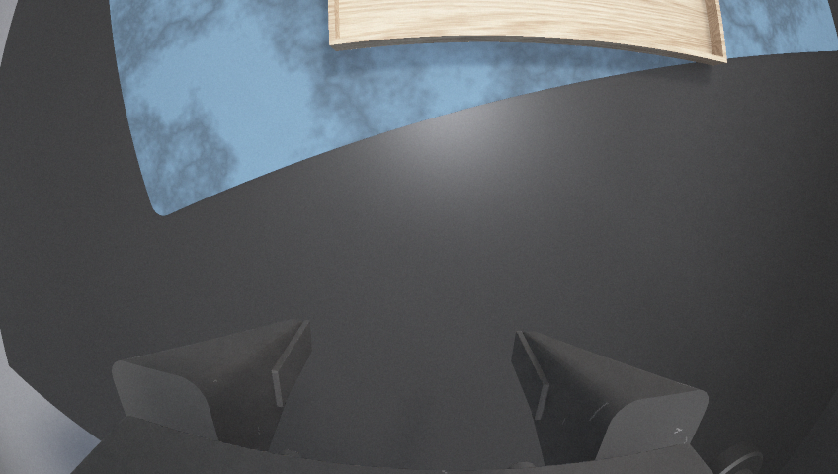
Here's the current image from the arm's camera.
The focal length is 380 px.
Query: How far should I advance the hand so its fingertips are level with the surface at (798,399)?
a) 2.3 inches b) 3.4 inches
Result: b
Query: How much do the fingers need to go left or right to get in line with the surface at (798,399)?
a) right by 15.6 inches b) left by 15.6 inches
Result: a
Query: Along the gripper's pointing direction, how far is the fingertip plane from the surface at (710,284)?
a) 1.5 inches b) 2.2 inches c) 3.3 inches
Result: c
